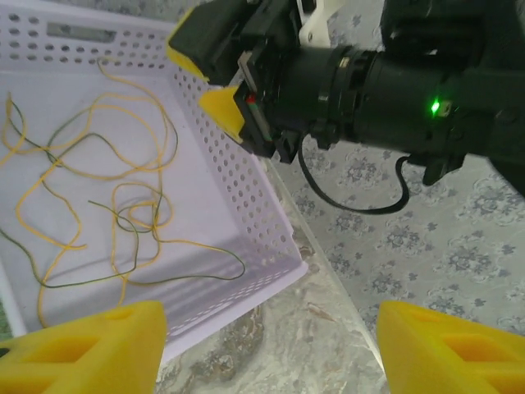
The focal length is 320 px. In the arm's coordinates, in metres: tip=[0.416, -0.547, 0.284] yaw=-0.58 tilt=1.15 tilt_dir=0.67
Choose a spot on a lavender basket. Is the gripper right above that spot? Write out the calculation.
Lavender basket: pixel (246, 189)
Where the gripper would land: (91, 380)
Error right in the image ≈ 0.107 m
Error up in the image ≈ 0.207 m
Image right, in the arm's axes = (cos(yaw), sin(yaw)) = (cos(-0.58), sin(-0.58)) = (0.836, -0.548)
Image up, in the arm's axes = (-sin(yaw), cos(yaw)) = (0.548, 0.836)
Move = error right * image right + error up * image up = 0.107 * (0.836, -0.548) + 0.207 * (0.548, 0.836) = (0.203, 0.114) m
Goal = tip + move = (0.416, -0.547) + (0.203, 0.114) = (0.619, -0.433) m
Length of the move = sqrt(0.203^2 + 0.114^2) = 0.233 m
Lined up (within 0.02 m)? 0.233 >= 0.02, so no
